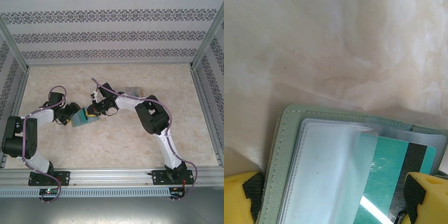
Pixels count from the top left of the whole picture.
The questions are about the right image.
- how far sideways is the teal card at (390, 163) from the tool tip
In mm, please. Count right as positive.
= +39
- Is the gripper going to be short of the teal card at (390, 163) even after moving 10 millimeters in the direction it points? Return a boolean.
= True
